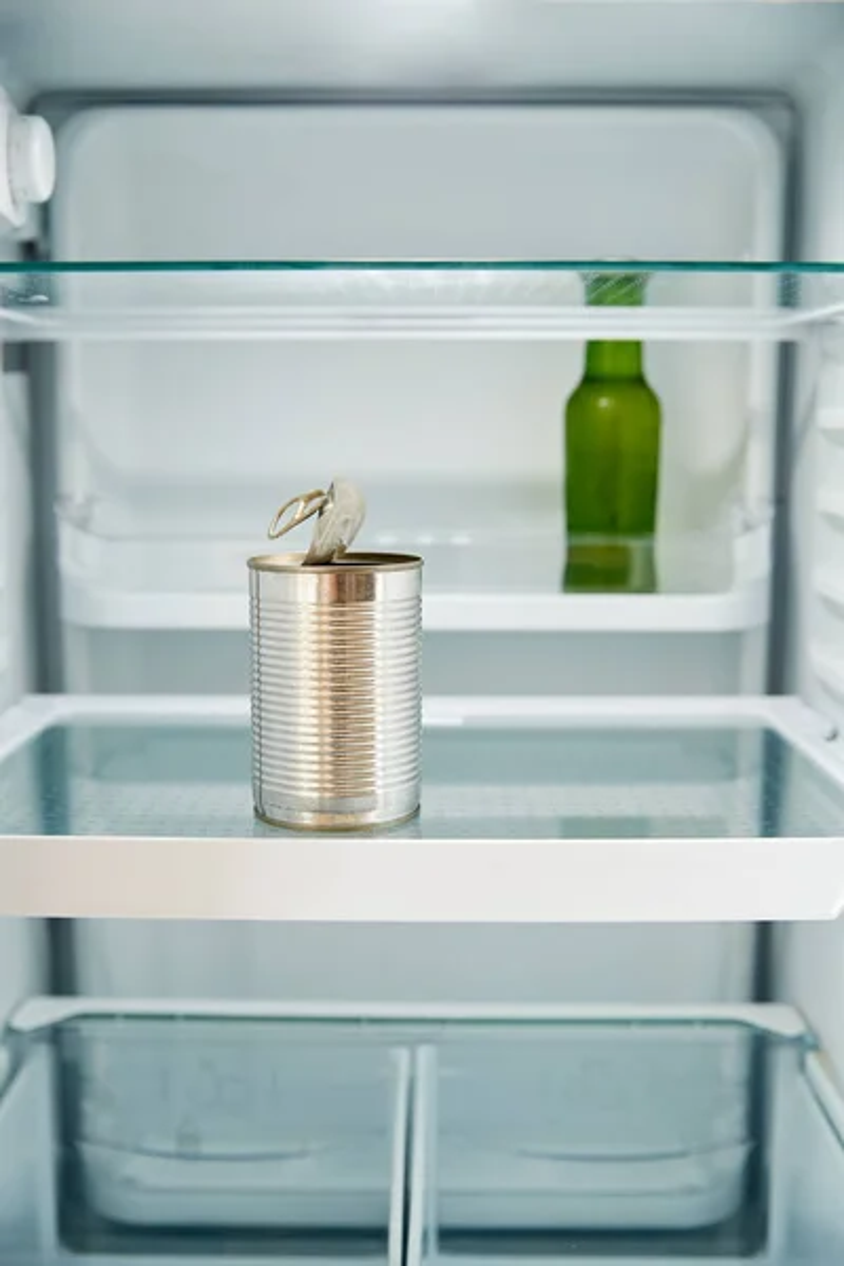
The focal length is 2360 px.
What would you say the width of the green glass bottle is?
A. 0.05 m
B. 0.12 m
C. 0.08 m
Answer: A.
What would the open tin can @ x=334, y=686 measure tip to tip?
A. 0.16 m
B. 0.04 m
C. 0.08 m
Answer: A.
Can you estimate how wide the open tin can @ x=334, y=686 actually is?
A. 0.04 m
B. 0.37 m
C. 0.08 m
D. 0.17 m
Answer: C.
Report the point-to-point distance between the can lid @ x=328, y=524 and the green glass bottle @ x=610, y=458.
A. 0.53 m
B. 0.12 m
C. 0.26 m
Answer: C.
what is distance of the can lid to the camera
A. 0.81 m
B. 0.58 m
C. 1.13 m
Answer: C.
